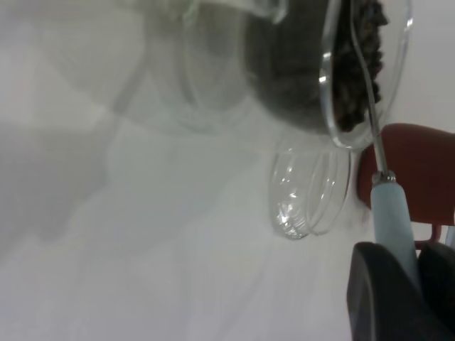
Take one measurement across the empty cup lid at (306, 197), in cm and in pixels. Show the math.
Real size ≈ 7.3 cm
Opposite edges: (300, 238), (314, 150)
Size in pixels = √((314 − 300)² + (238 − 150)²) = 89 px
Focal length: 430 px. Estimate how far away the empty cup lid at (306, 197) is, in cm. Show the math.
Distance = focal length × real size / size in pixels = 430 × 7.3 / 89 = 35.3 cm
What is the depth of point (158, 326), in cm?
23.7
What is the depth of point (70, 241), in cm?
18.0
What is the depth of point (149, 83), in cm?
19.5
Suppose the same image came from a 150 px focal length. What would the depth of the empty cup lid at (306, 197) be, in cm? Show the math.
Distance = focal length × real size / size in pixels = 150 × 7.3 / 89 = 12.3 cm
